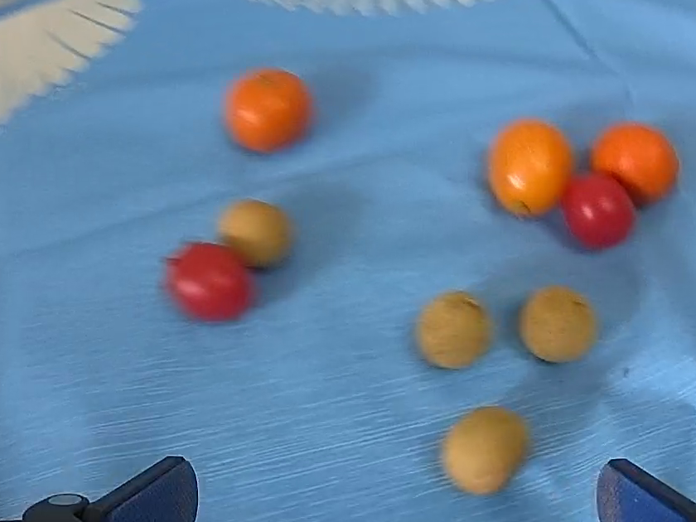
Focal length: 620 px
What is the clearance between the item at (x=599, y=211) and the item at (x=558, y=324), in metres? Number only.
0.032
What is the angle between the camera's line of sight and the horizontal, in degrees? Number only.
56
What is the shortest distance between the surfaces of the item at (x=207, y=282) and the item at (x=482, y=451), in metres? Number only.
0.086
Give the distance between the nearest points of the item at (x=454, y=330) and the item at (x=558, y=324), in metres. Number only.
0.011
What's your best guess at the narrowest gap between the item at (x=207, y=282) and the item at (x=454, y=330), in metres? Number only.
0.061
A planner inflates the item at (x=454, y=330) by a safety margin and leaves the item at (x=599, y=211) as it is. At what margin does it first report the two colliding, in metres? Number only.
0.055
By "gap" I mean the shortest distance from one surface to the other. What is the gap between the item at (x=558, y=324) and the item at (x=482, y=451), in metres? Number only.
0.026
